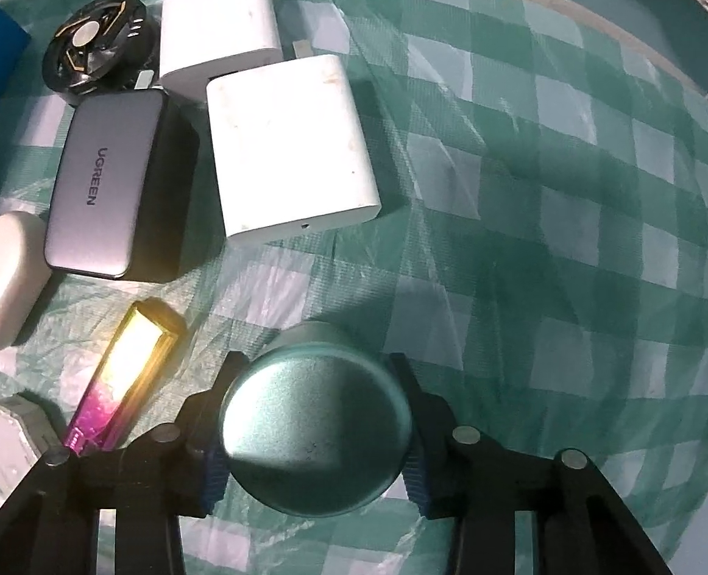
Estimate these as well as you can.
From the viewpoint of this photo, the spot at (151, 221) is 10.3 centimetres away.
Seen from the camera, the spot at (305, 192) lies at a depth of 10.9 centimetres.
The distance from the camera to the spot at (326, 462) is 7.8 centimetres.
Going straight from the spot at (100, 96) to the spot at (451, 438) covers 14.9 centimetres.
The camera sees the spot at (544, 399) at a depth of 14.2 centimetres.
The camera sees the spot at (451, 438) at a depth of 8.1 centimetres.
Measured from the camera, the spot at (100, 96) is 9.5 centimetres away.
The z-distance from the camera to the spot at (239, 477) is 7.7 centimetres.
